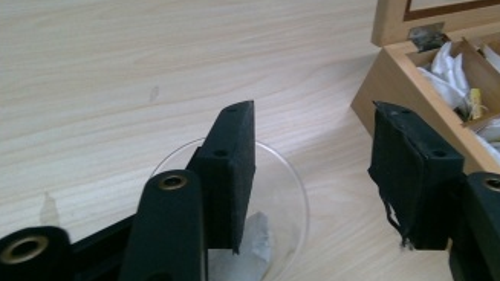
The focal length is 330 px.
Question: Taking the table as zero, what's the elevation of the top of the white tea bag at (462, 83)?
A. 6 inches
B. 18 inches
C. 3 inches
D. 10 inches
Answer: C

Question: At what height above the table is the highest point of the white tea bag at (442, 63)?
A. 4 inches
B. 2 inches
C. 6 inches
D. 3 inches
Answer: D

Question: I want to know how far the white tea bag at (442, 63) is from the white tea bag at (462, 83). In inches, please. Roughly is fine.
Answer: 1 inch.

